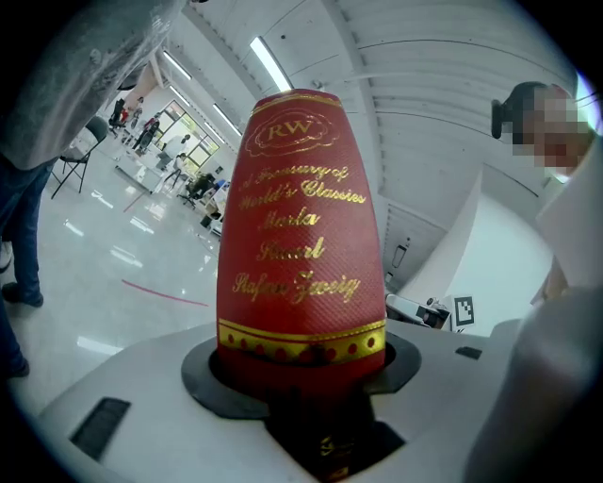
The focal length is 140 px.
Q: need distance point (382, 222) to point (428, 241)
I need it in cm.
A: 99.9
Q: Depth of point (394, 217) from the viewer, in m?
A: 2.498
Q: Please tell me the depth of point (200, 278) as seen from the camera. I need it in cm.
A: 167.8
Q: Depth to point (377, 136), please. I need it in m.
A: 1.397
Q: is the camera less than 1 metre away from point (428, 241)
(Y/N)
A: N
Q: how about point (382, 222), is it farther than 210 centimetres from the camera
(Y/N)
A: Y
